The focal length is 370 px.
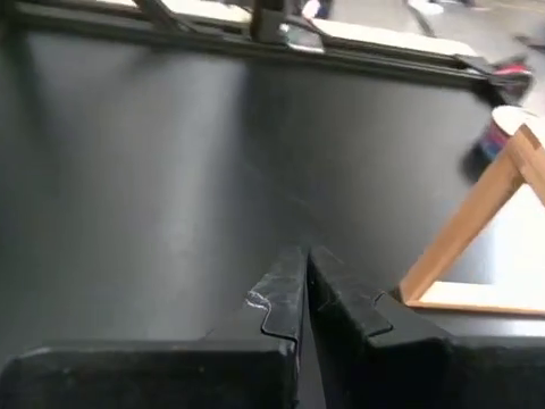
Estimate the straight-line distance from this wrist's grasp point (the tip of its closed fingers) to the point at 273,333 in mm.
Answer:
51

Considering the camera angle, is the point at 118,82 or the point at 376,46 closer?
the point at 118,82

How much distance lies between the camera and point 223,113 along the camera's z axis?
1.469 feet

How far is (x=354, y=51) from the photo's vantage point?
1.992ft

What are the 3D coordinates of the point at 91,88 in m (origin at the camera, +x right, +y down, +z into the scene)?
(-0.216, -0.139, 0.440)

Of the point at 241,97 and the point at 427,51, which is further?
the point at 427,51

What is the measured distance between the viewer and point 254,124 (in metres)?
0.441

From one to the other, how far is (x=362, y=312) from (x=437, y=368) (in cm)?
2.7

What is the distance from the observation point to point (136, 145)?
1.260ft

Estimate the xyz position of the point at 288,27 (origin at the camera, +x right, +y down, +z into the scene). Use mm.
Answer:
(26, -271, 563)

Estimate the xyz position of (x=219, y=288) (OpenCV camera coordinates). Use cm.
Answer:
(-4.1, 6.5, 28.9)

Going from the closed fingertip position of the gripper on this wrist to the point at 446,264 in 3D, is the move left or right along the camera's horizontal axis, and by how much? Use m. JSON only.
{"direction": "right", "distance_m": 0.109}

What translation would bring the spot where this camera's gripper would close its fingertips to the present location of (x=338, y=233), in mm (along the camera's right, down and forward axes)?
(50, 9, 236)

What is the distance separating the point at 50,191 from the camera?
326 mm

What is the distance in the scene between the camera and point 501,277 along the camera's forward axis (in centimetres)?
33.9

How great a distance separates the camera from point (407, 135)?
0.475 m

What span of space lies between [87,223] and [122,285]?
0.229 ft

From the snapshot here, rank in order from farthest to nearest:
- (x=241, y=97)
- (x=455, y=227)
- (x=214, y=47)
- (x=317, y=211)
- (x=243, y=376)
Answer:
(x=214, y=47) → (x=241, y=97) → (x=317, y=211) → (x=455, y=227) → (x=243, y=376)

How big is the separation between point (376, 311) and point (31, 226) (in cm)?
31.6

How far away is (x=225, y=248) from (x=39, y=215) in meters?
0.157

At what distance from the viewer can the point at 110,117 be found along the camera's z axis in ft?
1.338

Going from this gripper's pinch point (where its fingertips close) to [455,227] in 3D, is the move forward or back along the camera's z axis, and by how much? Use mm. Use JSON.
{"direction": "forward", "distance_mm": 127}

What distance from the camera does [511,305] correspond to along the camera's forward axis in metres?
0.309

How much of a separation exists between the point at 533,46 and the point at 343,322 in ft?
14.176

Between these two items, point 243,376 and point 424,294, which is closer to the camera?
point 243,376

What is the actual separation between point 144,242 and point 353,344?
0.881 feet

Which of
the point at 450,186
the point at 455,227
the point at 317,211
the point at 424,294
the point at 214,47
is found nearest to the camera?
the point at 455,227
